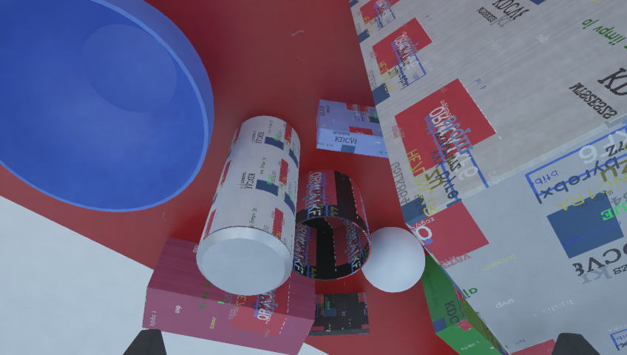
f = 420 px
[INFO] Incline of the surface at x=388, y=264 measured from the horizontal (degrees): 39 degrees
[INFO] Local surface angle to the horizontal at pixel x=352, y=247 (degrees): 88 degrees
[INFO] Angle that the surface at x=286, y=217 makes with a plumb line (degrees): 0 degrees
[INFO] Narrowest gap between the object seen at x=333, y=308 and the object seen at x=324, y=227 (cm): 9.3 cm
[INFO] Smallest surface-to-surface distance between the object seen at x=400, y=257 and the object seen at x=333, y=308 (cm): 5.2 cm
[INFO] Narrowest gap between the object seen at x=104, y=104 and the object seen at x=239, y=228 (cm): 1.5 cm
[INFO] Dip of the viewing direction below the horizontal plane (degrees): 55 degrees
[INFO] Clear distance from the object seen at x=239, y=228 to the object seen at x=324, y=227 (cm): 1.3 cm
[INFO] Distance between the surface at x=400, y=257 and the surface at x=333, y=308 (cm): 11.8 cm
